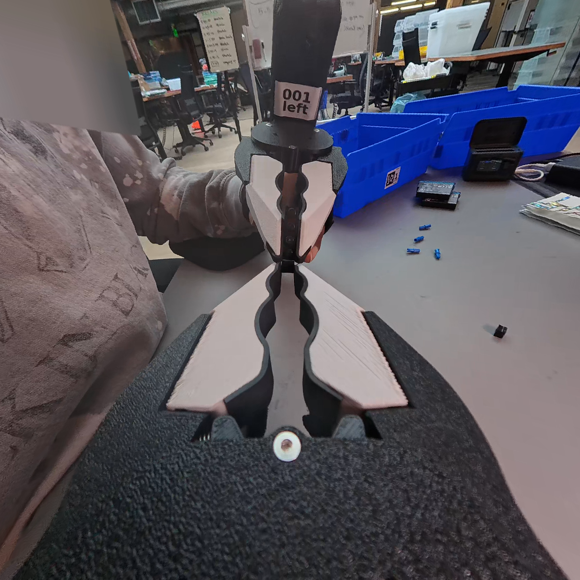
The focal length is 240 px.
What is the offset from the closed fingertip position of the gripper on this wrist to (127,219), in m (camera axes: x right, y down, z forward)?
(-0.186, -0.066, 0.125)

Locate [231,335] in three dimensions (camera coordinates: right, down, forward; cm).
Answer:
(-2.0, 1.6, 8.5)

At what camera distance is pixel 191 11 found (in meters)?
4.856

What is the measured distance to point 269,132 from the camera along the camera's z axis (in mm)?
211

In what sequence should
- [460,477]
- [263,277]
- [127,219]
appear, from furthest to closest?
1. [127,219]
2. [263,277]
3. [460,477]

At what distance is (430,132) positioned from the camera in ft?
1.448

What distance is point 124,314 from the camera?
0.221 m

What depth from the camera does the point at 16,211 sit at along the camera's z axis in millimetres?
166

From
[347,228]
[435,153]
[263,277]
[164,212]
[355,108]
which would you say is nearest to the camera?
[263,277]

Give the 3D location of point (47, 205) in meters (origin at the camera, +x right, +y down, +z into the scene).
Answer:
(-0.187, -0.065, 0.187)

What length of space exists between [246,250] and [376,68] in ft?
19.090

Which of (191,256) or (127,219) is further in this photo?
(191,256)

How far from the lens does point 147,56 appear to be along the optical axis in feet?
16.204

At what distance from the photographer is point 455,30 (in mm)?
3065

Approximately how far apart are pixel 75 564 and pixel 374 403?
0.063 meters

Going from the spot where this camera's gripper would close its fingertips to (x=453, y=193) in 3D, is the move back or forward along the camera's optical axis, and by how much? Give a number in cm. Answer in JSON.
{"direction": "forward", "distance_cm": 25.7}

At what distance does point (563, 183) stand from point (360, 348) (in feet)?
1.907

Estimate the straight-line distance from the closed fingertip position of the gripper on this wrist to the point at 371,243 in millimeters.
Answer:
238

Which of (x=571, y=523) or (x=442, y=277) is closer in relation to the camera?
(x=571, y=523)

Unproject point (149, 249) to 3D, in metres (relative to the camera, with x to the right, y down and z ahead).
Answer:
(-0.257, -0.073, 0.445)

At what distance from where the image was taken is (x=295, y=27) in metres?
0.164

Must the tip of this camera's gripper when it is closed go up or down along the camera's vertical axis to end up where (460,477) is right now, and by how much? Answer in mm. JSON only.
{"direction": "down", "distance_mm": 53}

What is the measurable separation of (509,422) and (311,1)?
308mm

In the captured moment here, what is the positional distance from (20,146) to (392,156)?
452 mm

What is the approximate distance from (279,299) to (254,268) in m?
0.080

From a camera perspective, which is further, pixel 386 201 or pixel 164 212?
pixel 386 201

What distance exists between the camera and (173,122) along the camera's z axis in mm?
4440
